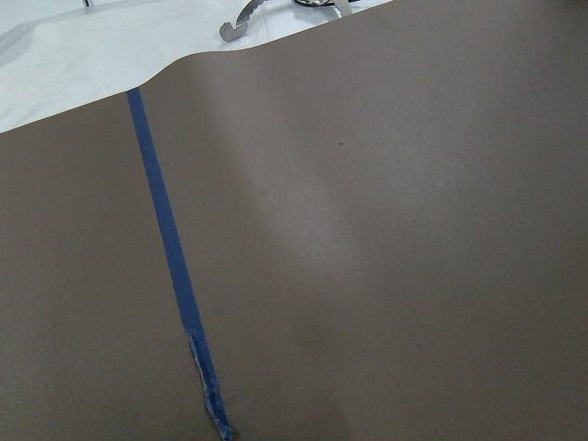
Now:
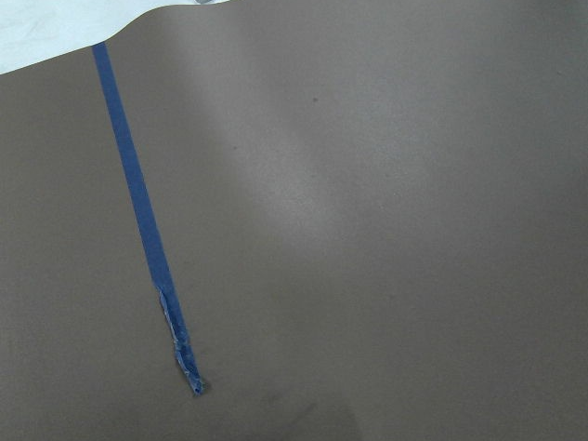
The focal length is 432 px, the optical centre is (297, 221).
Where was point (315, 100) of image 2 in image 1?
[341, 144]
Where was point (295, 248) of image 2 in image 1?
[323, 295]
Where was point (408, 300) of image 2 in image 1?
[436, 350]
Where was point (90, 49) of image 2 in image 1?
[125, 95]
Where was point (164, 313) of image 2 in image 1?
[194, 358]
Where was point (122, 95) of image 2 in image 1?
[154, 139]
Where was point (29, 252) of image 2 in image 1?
[65, 295]
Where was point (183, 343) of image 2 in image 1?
[212, 390]
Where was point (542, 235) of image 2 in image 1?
[572, 284]
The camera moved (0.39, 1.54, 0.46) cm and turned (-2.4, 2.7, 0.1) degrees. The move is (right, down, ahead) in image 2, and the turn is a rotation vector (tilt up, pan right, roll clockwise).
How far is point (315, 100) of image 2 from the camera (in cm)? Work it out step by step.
Match in image 1: (341, 144)
Lens distortion: small
Without the rotation = (341, 144) rotated by (2.4, -2.7, -0.1) degrees = (321, 125)
Disparity in y = 125 - 100 = 25 px
Pixels from centre = 125 - 221 = -96 px
Depth = (focal length * move down - pixels from centre * move ahead) / disparity = (432 * 1.54 - (-96) * 0.46) / 25 = (665.28 - (-44.16)) / 25 = 709.44 / 25 = 28.4 cm
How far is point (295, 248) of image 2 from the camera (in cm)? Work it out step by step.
Match in image 1: (323, 295)
Lens distortion: small
Without the rotation = (323, 295) rotated by (2.4, -2.7, -0.1) degrees = (303, 276)
Disparity in y = 276 - 248 = 28 px
Pixels from centre = 276 - 221 = 55 px
Depth = (focal length * move down - pixels from centre * move ahead) / disparity = (432 * 1.54 - 55 * 0.46) / 28 = (665.28 - 25.3) / 28 = 639.98 / 28 = 22.9 cm
